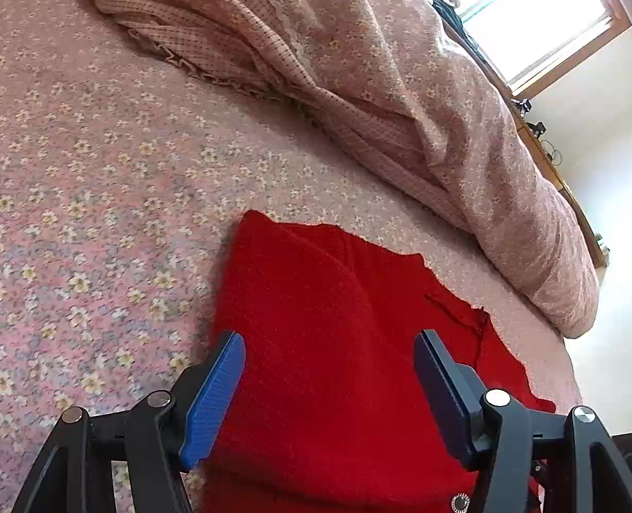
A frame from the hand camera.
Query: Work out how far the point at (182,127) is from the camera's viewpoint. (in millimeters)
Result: 218 mm.
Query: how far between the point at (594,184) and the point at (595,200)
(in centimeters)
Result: 18.8 cm.
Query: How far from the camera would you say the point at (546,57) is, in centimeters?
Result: 170.5 cm.
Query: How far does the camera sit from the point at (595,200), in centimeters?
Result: 173.3 cm.
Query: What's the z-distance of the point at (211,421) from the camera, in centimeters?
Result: 7.9 cm.
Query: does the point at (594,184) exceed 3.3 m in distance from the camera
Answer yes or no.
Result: No.
